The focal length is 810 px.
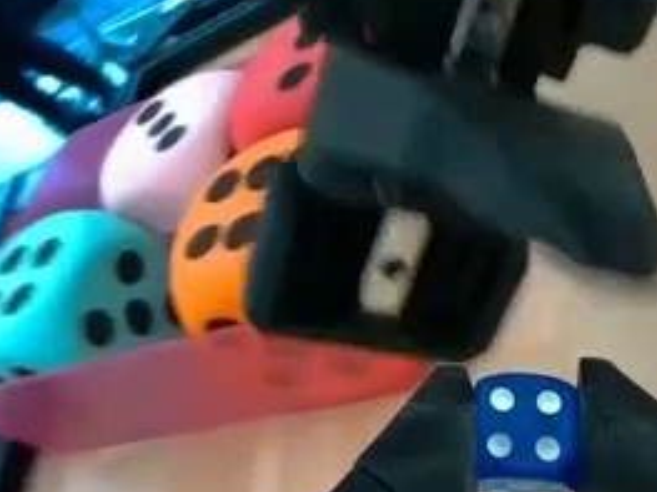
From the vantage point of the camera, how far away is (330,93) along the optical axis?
0.154 metres

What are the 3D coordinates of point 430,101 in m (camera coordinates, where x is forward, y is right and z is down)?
(0.139, 0.018, -0.025)

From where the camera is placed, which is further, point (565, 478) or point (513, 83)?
point (513, 83)

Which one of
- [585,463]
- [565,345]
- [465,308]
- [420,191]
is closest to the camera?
[585,463]

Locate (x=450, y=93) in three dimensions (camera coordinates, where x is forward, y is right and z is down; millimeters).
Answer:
(141, 22, -27)

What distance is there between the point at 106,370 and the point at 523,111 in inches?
9.68

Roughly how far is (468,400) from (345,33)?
90mm

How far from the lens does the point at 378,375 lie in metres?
0.314

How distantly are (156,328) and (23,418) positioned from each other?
7.4 cm

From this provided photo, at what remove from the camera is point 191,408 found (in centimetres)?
36.0

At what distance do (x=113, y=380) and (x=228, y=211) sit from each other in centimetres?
9.1

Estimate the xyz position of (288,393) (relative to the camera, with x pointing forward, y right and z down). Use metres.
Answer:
(0.334, -0.015, 0.060)

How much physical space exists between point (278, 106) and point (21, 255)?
0.486 feet

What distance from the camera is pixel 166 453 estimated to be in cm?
38.3

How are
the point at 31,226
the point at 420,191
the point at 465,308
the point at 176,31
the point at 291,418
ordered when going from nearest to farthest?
the point at 420,191 < the point at 465,308 < the point at 291,418 < the point at 31,226 < the point at 176,31

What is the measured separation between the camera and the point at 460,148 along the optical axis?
0.136 meters

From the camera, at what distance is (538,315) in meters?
0.307

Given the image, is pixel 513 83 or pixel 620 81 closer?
pixel 513 83

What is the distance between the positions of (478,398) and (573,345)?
8.19 inches

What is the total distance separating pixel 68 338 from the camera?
0.359 metres

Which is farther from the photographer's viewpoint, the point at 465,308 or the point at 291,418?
the point at 291,418

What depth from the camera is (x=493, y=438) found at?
0.304 feet

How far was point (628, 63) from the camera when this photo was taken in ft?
1.211
